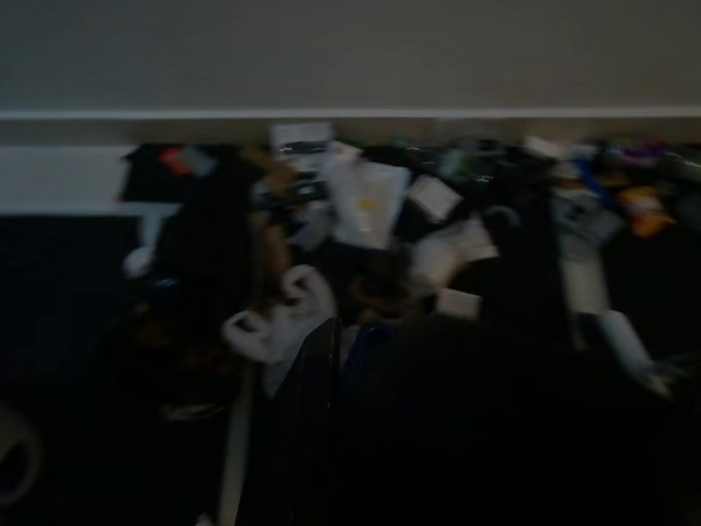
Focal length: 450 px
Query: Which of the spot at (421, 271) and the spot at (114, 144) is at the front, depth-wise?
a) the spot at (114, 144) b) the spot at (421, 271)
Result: b
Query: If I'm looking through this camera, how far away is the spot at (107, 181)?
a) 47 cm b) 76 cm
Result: b
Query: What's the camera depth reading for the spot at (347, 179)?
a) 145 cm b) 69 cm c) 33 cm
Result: b
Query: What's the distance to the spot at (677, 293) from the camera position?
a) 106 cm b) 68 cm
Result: b
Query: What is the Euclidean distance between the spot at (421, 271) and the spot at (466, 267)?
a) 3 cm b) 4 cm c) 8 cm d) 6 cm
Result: c
